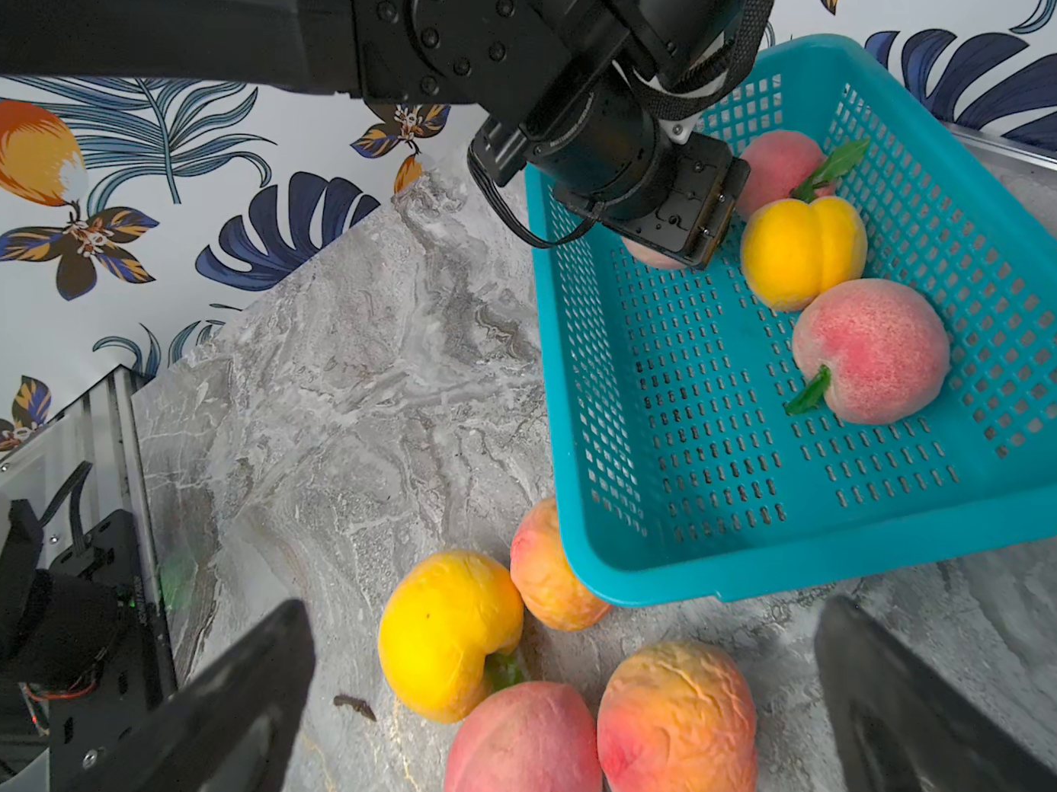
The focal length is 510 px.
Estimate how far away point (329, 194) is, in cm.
64.5
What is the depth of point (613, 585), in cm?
21.9
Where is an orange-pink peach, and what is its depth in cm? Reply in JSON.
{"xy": [677, 720], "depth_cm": 21.7}
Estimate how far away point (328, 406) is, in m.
0.469
